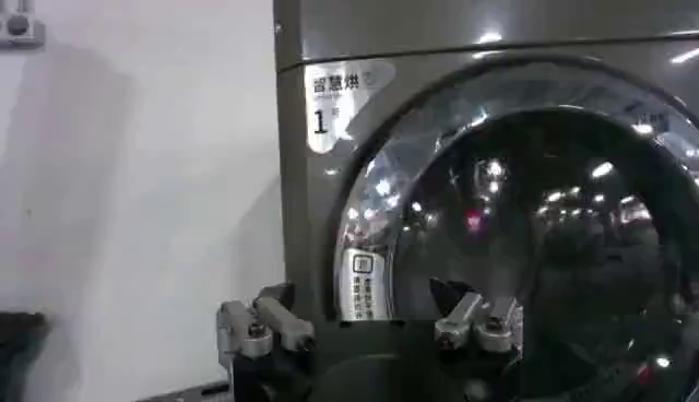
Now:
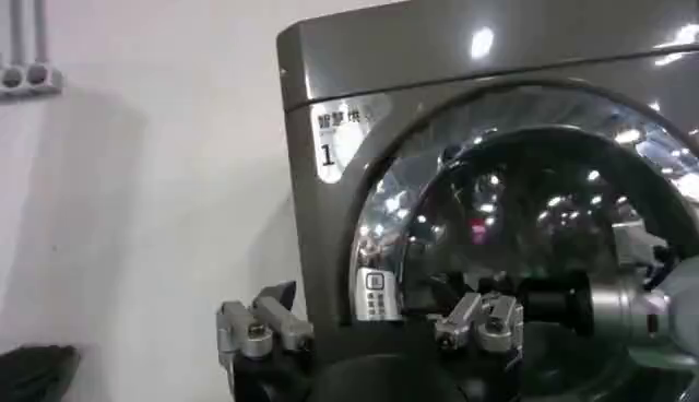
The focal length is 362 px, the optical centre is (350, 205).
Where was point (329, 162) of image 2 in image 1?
[321, 130]
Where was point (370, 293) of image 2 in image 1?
[357, 276]
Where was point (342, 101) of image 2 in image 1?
[340, 63]
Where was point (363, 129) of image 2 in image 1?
[361, 96]
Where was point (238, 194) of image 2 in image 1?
[226, 169]
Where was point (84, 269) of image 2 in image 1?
[59, 236]
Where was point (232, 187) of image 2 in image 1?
[220, 161]
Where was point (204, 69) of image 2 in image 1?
[199, 35]
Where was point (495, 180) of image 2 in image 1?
[496, 167]
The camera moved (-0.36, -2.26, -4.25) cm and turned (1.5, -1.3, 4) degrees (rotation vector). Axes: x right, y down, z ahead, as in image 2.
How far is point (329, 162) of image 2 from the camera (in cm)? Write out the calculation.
In image 1: (321, 130)
Lens distortion: small
With the camera's turn undone = (321, 130) rotated by (-1.5, 1.3, -4) degrees = (325, 142)
Parallax in y = 142 - 162 = -20 px
Pixels from centre = 142 - 205 = -63 px
Depth = (focal length * move down - pixels from centre * move ahead) / parallax = (362 * (-2.26) - (-63) * (-4.25)) / (-20) = (-818.12 - 267.75) / (-20) = -1085.87 / (-20) = 54.3 cm
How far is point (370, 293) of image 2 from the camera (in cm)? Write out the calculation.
In image 1: (357, 276)
Lens distortion: small
With the camera's turn undone = (357, 276) rotated by (-1.5, 1.3, -4) degrees = (371, 285)
Parallax in y = 285 - 293 = -8 px, too small to triangulate
Depth by eye: about 52.8 cm
